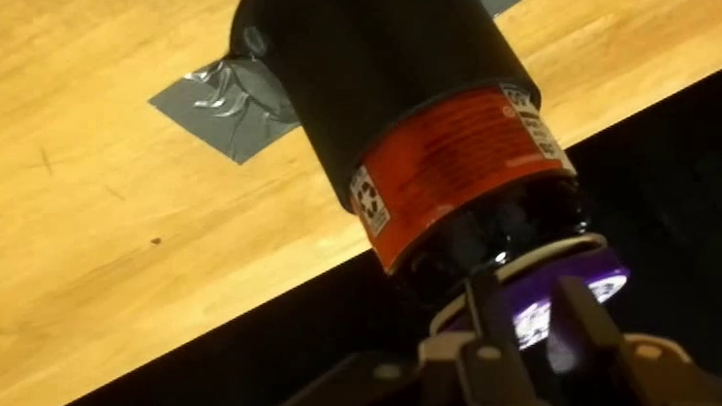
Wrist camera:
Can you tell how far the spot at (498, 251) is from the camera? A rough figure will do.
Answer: 21 centimeters
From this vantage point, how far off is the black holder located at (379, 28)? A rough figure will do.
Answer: 23 centimeters
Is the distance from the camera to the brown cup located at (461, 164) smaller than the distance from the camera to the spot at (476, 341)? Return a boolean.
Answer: false
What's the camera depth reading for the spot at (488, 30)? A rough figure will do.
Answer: 24 centimeters
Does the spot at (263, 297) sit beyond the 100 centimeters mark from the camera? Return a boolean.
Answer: false
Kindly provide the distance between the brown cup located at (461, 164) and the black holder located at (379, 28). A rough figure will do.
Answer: 5 centimeters
